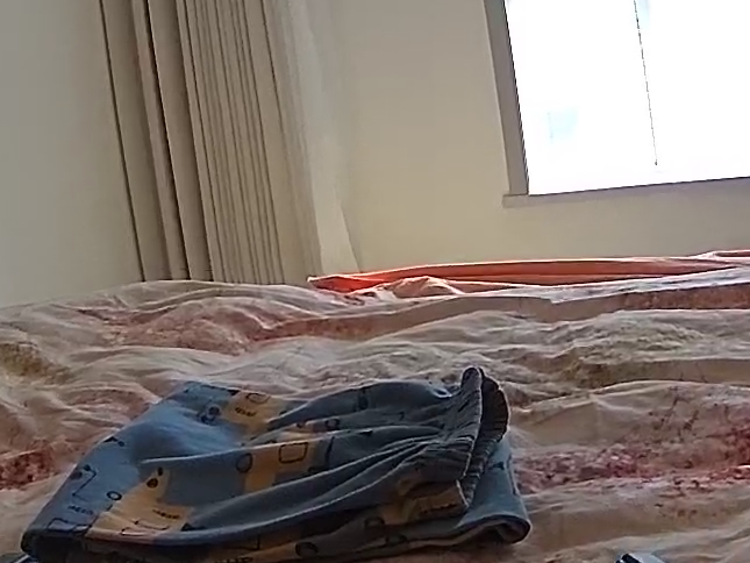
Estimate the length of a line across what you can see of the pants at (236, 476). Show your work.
Actual span ≈ 22.9 cm
Opposite edges: (55, 493), (510, 451)
Span in pixels = √((510 - 55)² + (493 - 451)²) = 457 px
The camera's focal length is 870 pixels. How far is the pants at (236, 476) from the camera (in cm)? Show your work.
Distance = focal length × actual span / span in pixels = 870 × 22.9 / 457 = 43.6 cm
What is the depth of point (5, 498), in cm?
51.2
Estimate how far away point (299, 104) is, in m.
2.82
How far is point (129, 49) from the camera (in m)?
2.96
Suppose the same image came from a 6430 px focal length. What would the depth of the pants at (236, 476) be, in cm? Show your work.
Distance = focal length × actual span / span in pixels = 6430 × 22.9 / 457 = 322.2 cm
